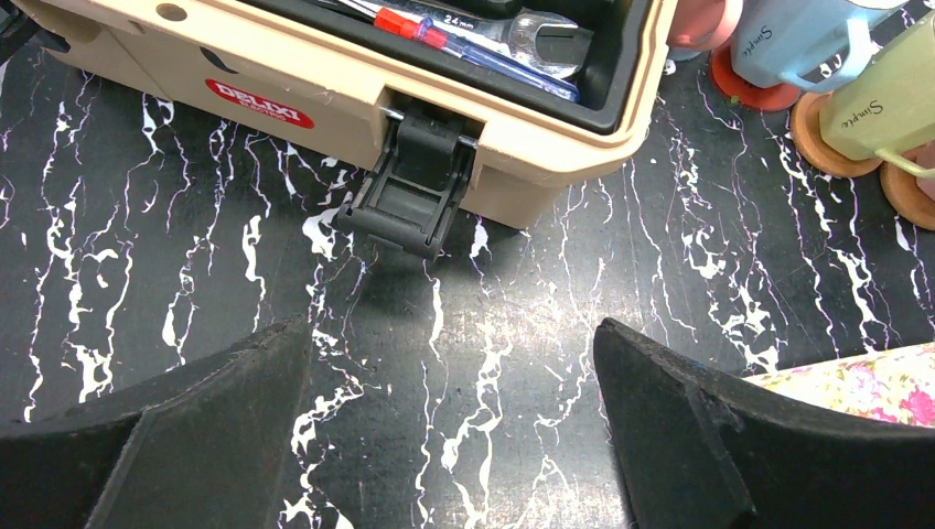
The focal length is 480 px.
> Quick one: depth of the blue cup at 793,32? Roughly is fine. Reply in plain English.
The depth is 36cm.
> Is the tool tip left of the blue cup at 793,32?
Yes
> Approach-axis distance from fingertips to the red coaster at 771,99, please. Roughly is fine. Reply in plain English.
Something like 31cm.
